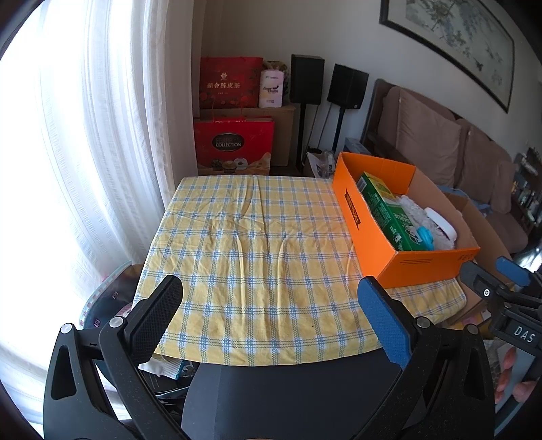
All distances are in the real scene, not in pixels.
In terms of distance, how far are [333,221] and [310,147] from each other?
0.93 meters

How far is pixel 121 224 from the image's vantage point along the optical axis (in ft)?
1.53

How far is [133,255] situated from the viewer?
0.54 m

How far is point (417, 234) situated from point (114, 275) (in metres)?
0.69

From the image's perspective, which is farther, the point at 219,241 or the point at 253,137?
the point at 253,137

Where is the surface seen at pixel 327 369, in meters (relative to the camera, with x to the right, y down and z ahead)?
(0.076, 0.198, 0.215)

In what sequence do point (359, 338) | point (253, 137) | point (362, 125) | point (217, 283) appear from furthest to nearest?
point (362, 125), point (253, 137), point (217, 283), point (359, 338)

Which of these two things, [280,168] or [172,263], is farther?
[280,168]

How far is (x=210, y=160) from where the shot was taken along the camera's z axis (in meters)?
0.76

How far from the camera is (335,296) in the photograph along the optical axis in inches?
11.17

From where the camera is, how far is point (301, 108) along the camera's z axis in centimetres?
90.0

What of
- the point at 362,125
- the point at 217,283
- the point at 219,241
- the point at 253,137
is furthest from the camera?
the point at 362,125

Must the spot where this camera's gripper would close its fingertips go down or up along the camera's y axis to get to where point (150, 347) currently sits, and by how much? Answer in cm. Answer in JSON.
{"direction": "down", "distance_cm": 1.7}

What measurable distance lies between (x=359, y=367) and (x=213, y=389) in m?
0.20

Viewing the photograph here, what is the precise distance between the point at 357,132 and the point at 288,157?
60.8cm

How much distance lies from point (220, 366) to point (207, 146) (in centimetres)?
69.6

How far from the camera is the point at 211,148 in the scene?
721 millimetres

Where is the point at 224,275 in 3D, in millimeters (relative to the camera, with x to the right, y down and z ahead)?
(-67, 86, 301)

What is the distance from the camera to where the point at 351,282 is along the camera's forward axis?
30.1cm

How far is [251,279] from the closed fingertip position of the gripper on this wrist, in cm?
17.8

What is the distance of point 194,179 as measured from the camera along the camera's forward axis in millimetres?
489

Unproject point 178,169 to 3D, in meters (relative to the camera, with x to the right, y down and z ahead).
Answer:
(-0.281, -0.151, 0.590)

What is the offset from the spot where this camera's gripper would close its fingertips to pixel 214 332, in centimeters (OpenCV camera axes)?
(-7.0, 11.1, 10.3)

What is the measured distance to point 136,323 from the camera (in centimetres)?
6.0

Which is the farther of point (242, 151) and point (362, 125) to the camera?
point (362, 125)

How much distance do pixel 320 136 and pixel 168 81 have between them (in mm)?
956

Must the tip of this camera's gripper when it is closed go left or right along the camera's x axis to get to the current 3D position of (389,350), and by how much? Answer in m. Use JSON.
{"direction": "right", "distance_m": 0.050}
